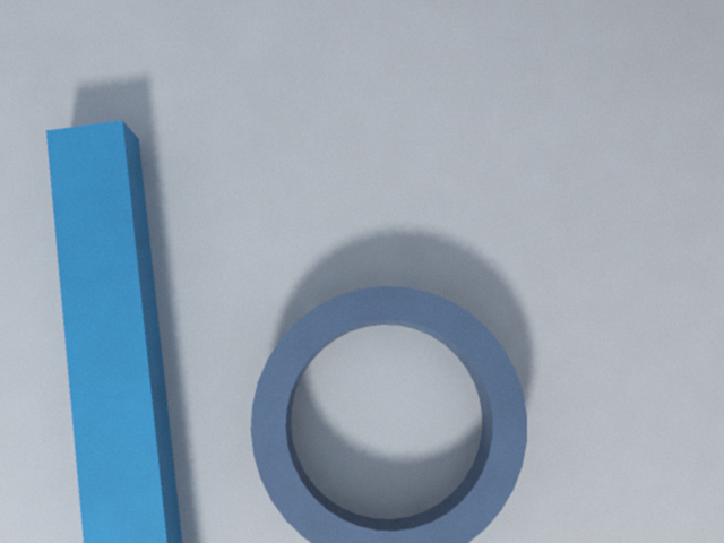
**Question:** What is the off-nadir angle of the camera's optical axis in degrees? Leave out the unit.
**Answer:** 8

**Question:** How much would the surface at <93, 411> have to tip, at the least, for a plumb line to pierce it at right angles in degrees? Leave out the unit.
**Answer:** 0

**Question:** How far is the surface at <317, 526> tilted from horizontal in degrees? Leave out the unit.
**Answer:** 0

